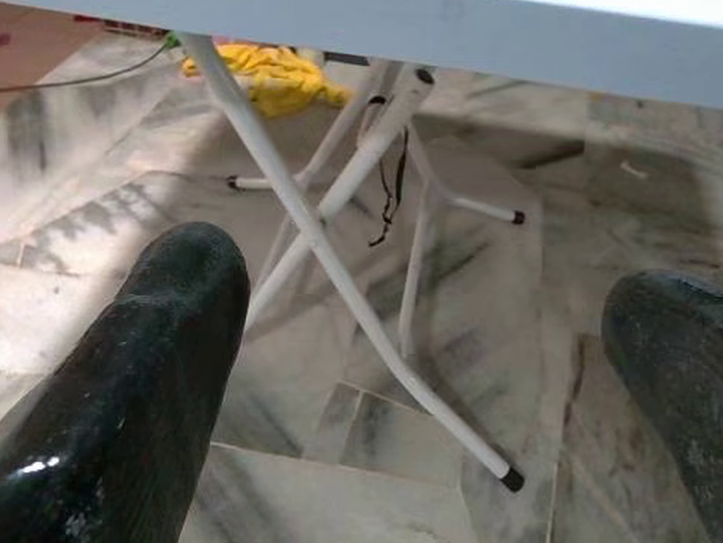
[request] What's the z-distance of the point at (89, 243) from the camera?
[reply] 111.3 cm
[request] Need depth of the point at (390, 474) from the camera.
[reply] 86.8 cm
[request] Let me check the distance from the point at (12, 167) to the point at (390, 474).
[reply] 96.1 cm
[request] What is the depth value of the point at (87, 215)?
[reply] 115.9 cm
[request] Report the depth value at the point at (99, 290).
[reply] 104.6 cm
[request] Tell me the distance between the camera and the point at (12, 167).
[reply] 124.1 cm
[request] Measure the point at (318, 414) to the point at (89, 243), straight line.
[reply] 53.4 cm
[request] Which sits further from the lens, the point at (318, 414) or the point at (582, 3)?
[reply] the point at (318, 414)
